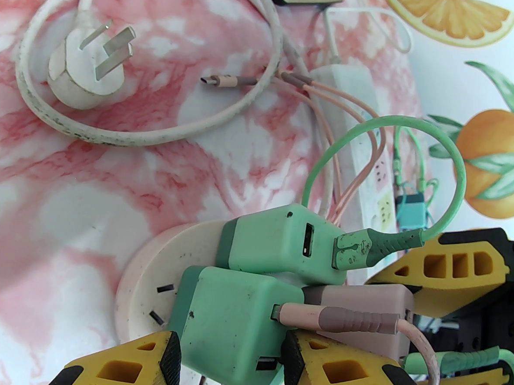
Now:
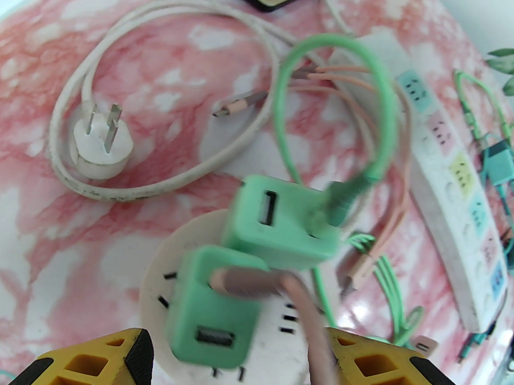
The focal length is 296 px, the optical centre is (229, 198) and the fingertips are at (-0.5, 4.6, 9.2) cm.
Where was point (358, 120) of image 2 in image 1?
[318, 134]
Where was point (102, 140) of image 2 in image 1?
[94, 62]
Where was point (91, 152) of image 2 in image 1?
[80, 72]
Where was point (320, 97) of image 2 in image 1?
[293, 102]
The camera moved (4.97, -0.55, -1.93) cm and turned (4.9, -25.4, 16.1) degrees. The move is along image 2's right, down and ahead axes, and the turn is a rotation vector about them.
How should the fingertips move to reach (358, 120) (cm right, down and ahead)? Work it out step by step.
In image 1: (318, 134)
Lens distortion: too large to triangulate
Depth by eye ≈ 20.6 cm
Right of the camera ≈ 10.0 cm
Down from the camera ≈ -6.0 cm
Offset = (right, down, depth) - fingertips = (10.0, -6.0, 20.6) - (-0.5, 4.6, 9.2) = (10.5, -10.6, 11.4) cm
If I closed now, would that point be between the fingertips? no
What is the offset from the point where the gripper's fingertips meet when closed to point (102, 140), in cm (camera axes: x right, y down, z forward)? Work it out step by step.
In image 1: (94, 62)
Lens distortion: too large to triangulate
Depth by eye ≈ 14.4 cm
Right of the camera ≈ -6.8 cm
Down from the camera ≈ -3.1 cm
Offset = (right, down, depth) - fingertips = (-6.8, -3.1, 14.4) - (-0.5, 4.6, 9.2) = (-6.3, -7.7, 5.2) cm
If I closed now, would that point be between the fingertips? no
